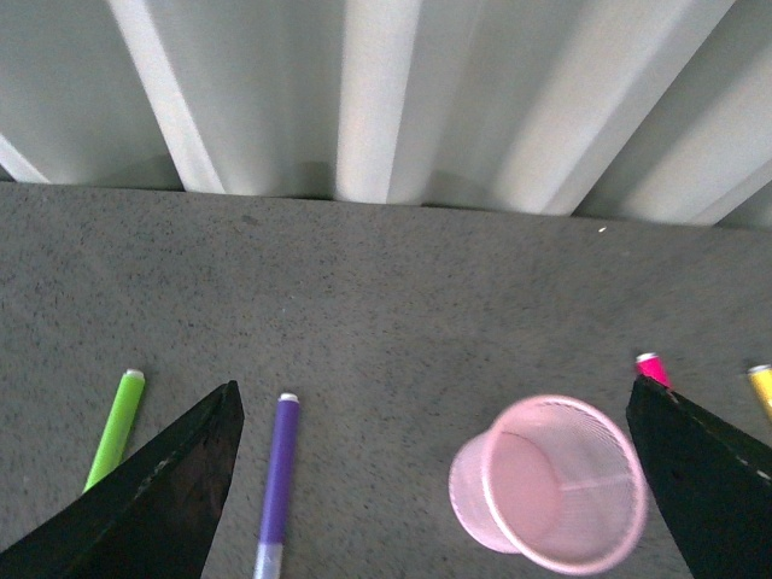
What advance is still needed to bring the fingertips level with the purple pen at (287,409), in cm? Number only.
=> 18.0
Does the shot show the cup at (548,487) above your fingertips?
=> no
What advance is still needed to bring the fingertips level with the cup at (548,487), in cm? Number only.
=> 13.4
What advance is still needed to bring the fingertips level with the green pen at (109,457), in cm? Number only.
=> 14.1
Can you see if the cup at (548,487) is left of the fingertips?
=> no
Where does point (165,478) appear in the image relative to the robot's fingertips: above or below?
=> below
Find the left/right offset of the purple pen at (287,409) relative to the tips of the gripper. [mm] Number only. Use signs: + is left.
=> 79
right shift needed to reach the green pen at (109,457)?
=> no
